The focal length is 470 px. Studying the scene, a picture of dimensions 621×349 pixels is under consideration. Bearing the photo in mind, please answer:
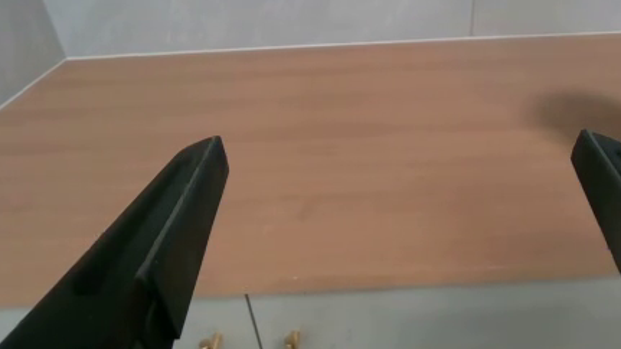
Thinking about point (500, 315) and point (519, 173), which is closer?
point (500, 315)

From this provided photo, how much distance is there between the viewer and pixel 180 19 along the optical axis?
2.876 ft

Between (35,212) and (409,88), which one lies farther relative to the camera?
(409,88)

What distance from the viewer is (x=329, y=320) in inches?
16.66

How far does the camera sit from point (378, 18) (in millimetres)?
859

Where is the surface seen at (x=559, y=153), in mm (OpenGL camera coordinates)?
(292, 25, -518)

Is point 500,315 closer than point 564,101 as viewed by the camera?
Yes

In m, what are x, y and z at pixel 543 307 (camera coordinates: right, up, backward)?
(0.216, -0.124, -0.411)

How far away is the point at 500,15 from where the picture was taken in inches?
33.23

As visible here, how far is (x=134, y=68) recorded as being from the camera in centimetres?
86.2

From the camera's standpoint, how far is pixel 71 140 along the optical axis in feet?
2.147

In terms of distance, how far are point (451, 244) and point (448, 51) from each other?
507 mm

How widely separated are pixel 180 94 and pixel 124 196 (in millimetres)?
264

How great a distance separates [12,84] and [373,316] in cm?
70.6

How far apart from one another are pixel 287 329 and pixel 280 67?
50.1 centimetres

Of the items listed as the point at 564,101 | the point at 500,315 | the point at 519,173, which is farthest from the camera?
the point at 564,101

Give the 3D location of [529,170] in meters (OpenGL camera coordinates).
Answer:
(0.245, 0.004, -0.500)

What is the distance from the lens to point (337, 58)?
0.831 metres

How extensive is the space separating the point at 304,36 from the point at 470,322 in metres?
0.630

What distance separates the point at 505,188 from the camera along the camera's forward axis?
478mm

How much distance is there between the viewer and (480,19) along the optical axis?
0.850m

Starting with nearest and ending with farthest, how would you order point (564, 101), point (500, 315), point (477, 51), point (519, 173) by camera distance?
point (500, 315) < point (519, 173) < point (564, 101) < point (477, 51)

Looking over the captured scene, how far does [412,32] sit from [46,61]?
0.658m
